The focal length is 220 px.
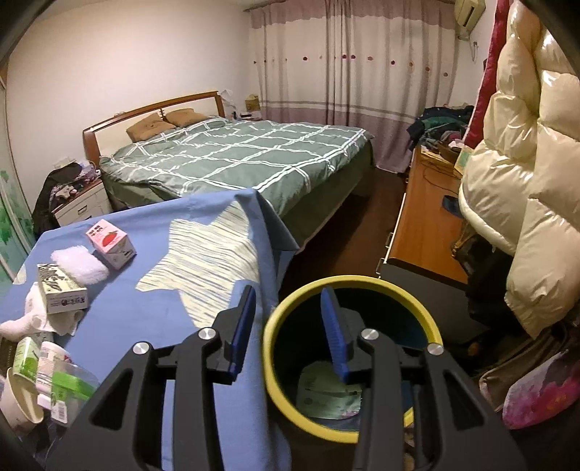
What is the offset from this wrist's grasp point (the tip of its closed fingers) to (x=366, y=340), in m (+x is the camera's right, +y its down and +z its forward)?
(0.029, 0.002, -0.055)

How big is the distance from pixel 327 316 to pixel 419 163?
1.414 m

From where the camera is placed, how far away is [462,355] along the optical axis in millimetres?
440

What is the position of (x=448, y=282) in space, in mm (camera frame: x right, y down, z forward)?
(416, 116, 457)

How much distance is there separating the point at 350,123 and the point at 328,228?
1.691m

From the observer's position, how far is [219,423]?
0.426 ft

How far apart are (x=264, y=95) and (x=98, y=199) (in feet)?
8.711

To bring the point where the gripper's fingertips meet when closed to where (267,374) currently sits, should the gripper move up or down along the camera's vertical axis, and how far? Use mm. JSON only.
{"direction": "down", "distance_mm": 109}

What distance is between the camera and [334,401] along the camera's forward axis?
343mm

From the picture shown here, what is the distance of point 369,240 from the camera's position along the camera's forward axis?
1.562 m

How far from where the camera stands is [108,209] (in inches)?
63.22

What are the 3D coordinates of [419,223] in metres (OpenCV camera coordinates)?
(0.442, -0.047, 0.650)

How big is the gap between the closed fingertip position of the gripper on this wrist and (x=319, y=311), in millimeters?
215

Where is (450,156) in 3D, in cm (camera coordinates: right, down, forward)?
(118.3, -59.0, 122.2)

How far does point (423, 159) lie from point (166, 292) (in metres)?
1.551

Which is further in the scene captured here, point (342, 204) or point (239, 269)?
point (342, 204)

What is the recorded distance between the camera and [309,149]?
1.266 metres

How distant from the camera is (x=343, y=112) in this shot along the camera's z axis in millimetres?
2468

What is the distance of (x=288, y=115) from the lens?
112.83 inches

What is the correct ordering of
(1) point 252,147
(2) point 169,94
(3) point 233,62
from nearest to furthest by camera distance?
1. (1) point 252,147
2. (2) point 169,94
3. (3) point 233,62

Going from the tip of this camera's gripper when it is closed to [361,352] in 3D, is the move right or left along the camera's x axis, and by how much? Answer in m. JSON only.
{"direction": "right", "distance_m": 0.026}

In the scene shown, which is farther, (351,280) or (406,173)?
(406,173)

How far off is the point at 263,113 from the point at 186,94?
1234mm

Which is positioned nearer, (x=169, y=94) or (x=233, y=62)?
(x=169, y=94)

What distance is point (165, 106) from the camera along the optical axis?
6.578 feet

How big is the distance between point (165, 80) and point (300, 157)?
7.320 feet

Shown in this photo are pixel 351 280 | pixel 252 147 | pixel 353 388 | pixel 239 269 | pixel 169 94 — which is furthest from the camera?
pixel 169 94
